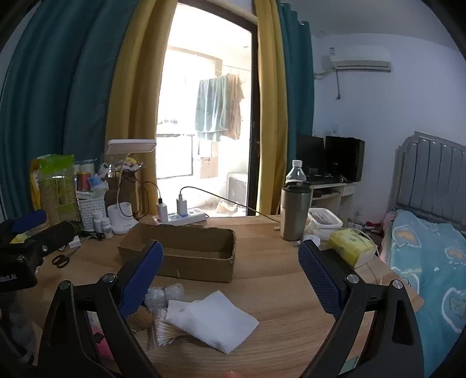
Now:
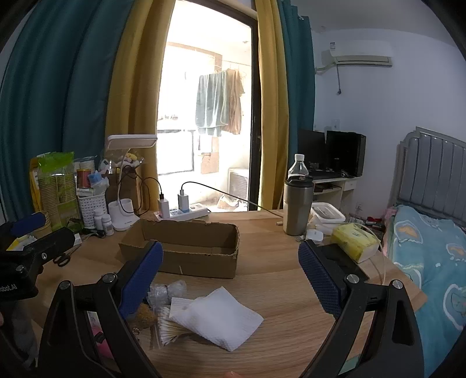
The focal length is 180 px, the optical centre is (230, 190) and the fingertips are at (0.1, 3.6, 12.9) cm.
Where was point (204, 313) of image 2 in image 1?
[200, 316]
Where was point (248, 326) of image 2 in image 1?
[243, 329]
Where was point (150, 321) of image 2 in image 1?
[147, 323]
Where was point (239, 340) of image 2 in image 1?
[234, 343]
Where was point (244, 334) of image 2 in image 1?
[239, 337]
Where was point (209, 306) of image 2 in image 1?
[206, 309]
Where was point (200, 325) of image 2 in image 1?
[196, 328]
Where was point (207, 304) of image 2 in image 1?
[203, 307]
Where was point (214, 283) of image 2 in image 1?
[211, 287]
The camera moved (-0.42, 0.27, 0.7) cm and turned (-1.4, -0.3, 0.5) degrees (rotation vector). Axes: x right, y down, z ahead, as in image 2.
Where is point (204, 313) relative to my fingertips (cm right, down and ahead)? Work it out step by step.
Same point in image 1: (200, 316)
Lens distortion: too large to triangulate
Estimated depth ≈ 21.0 cm
Right of the camera ≈ -3.7 cm
Down from the camera ≈ 17.7 cm
Offset = (right, down, depth) − fingertips = (-3.7, 17.7, 21.0) − (0.1, 3.6, 12.9) = (-3.8, 14.1, 8.1) cm
If I closed now, would that point be between the fingertips? no
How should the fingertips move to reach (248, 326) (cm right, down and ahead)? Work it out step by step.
Same point in image 1: (243, 329)
Lens distortion: too large to triangulate
Estimated depth ≈ 21.3 cm
Right of the camera ≈ 2.7 cm
Down from the camera ≈ 20.7 cm
Offset = (right, down, depth) − fingertips = (2.7, 20.7, 21.3) − (0.1, 3.6, 12.9) = (2.6, 17.1, 8.4) cm
If I closed now, would that point be between the fingertips? no
